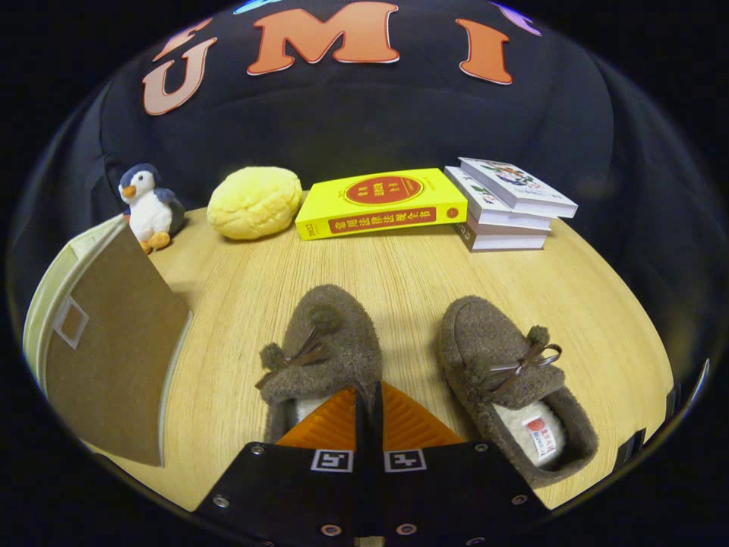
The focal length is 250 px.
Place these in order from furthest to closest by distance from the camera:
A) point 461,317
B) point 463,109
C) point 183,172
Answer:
point 183,172
point 463,109
point 461,317

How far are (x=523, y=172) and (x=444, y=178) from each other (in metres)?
0.22

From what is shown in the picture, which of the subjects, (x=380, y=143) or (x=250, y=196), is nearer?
(x=250, y=196)

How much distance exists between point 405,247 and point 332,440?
0.34m

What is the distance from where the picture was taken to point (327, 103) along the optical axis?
1.511ft

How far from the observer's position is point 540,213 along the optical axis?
1.080 feet

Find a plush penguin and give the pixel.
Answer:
(148, 205)

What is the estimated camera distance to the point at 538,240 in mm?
358

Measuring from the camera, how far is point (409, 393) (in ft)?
0.65

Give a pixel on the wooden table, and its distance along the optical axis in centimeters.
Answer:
(409, 266), 34.5 centimeters

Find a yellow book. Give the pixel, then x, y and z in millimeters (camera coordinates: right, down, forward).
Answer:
(383, 201), at (29, -132, 382)

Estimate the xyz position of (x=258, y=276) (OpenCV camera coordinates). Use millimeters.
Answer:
(-154, 5, 340)

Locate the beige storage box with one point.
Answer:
(48, 304)

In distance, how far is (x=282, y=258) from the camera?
0.37 metres

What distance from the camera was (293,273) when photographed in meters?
0.34

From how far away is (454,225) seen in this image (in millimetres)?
416

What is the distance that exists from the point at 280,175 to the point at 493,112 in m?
0.57

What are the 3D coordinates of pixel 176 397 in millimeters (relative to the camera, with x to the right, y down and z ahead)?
(-204, 148, 175)

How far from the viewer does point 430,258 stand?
357mm

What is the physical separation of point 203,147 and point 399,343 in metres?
0.75

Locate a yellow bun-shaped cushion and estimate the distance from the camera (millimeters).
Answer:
(256, 201), 350 millimeters

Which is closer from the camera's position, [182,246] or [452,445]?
[452,445]
